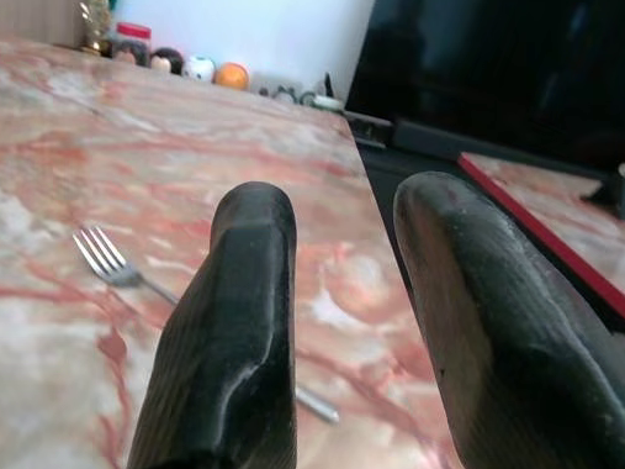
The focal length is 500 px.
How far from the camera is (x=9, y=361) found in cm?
22.5

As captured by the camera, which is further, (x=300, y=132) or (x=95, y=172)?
(x=300, y=132)

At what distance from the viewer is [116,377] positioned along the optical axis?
23.4cm

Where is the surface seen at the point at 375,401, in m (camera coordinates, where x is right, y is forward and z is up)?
(0.033, 0.269, -0.089)

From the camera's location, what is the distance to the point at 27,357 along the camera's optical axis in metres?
0.23

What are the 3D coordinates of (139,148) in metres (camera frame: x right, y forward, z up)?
(-0.186, 0.515, 0.092)

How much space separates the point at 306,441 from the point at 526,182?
730mm

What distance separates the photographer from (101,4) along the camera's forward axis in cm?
137.4

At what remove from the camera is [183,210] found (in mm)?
410

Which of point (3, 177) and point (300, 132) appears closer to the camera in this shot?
point (3, 177)

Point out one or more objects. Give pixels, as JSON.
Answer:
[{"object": "big black TV screen", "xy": [536, 35]}]

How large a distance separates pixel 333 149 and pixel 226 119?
165mm

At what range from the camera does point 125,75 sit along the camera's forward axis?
79.7 cm

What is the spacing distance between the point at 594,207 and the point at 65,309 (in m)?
0.78

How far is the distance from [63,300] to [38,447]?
0.10 meters

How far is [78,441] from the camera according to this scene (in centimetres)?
19.9

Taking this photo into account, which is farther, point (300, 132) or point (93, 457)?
point (300, 132)

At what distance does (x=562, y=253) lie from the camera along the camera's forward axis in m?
0.60
